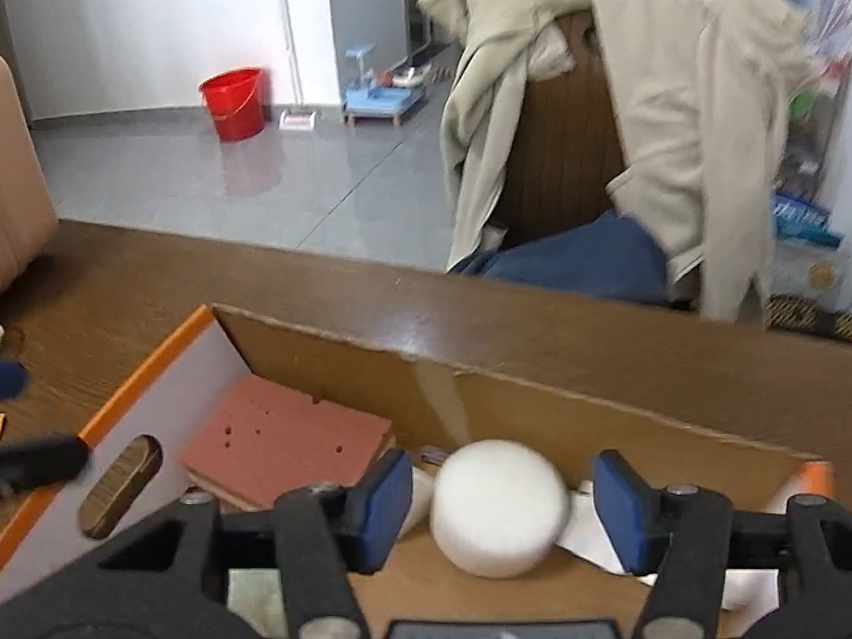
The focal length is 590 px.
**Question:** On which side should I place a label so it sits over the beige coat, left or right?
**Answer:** Right

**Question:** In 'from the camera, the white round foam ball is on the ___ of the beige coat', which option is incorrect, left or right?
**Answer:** Right

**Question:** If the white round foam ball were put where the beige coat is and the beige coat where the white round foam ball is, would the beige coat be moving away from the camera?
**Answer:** No

